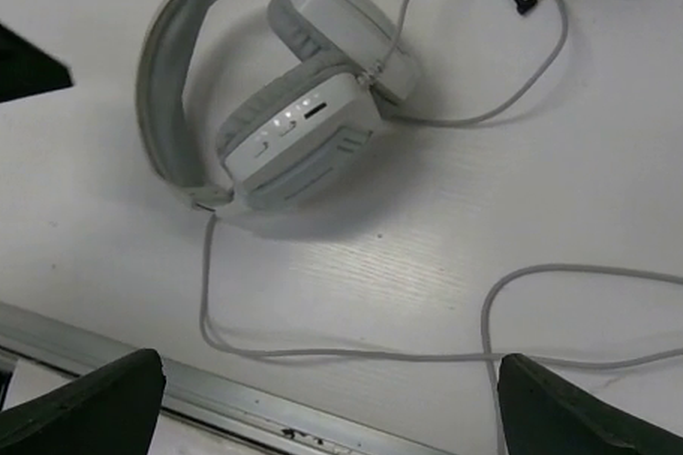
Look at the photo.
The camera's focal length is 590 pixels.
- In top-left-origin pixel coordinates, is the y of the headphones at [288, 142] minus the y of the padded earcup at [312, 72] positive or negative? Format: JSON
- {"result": "positive"}
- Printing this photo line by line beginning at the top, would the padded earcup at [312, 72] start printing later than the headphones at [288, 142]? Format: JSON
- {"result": "no"}
